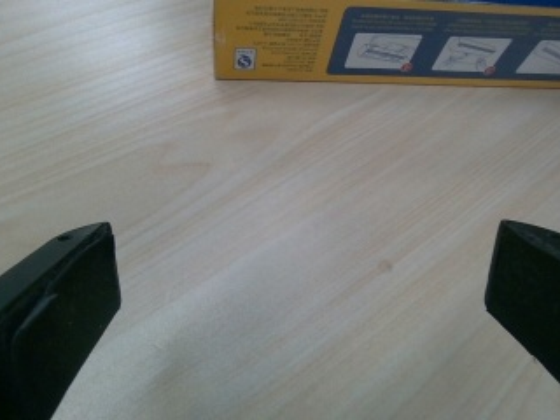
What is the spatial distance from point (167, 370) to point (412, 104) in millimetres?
189

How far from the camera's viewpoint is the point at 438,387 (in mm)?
148

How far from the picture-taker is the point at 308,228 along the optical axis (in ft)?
0.570

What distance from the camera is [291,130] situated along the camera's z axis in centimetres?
20.1

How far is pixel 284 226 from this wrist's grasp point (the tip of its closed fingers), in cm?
5.8

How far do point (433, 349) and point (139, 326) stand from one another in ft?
0.383

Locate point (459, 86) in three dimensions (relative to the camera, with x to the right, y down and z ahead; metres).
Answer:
(0.109, -0.075, 0.236)

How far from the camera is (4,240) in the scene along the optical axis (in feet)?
0.495

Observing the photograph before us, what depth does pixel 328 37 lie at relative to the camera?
0.640 feet

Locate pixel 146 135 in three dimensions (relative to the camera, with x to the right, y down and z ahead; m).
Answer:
(-0.067, -0.037, 0.186)

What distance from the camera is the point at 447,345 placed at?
0.513 feet

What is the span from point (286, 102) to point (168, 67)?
69mm

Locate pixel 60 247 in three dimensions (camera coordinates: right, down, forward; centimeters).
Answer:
(-4.5, 0.8, 7.5)

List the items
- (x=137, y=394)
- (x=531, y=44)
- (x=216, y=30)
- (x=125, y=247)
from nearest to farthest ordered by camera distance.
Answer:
(x=137, y=394), (x=125, y=247), (x=216, y=30), (x=531, y=44)

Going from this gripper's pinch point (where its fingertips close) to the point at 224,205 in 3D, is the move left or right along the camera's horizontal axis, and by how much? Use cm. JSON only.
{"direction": "left", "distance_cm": 3.0}

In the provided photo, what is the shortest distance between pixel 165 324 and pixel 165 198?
0.056 meters

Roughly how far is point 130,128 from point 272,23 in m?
0.087

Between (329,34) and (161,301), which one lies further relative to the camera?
(329,34)

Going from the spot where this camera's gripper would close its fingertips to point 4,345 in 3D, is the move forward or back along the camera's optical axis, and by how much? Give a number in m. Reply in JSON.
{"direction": "back", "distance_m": 0.060}

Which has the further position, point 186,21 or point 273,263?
point 186,21

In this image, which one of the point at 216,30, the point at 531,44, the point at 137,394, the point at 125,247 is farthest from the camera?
the point at 531,44

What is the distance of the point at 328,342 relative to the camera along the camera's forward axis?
0.493ft

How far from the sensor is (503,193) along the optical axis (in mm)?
200

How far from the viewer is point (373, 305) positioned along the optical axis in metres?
0.160

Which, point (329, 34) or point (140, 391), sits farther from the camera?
point (329, 34)

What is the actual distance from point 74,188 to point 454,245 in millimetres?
176

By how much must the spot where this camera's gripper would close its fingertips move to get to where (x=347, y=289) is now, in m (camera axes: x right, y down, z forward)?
(0.023, 0.026, 0.048)
